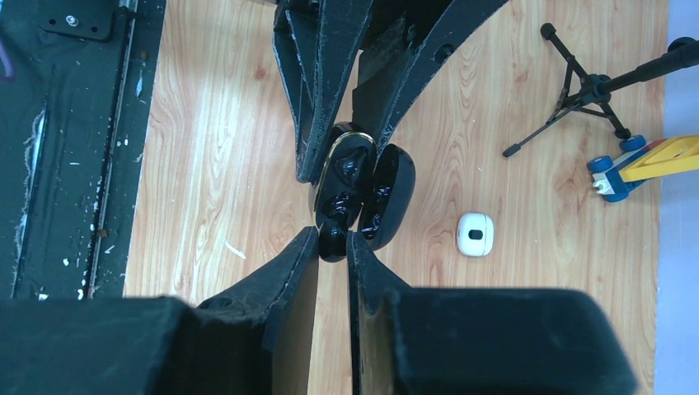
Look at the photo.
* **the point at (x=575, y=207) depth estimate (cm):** 49.2
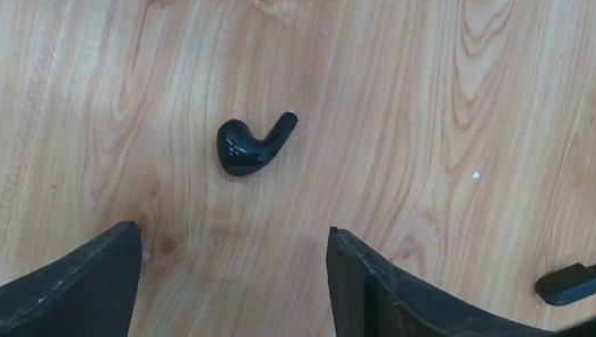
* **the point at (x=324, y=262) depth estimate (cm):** 17.7
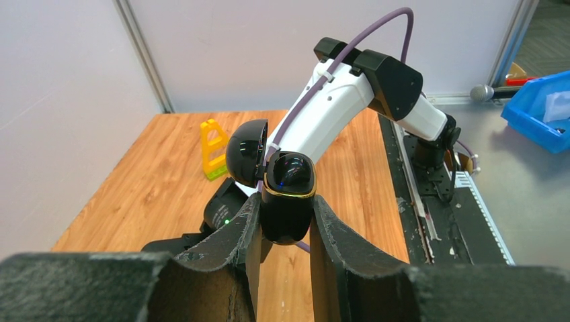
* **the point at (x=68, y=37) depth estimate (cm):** 63.6
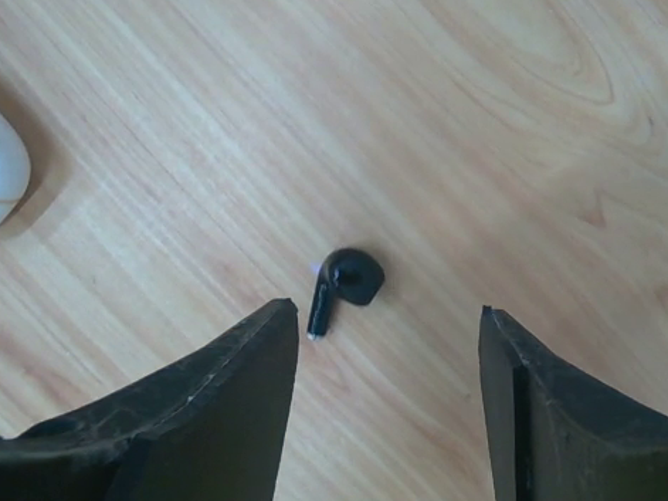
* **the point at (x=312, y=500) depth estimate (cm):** 20.0
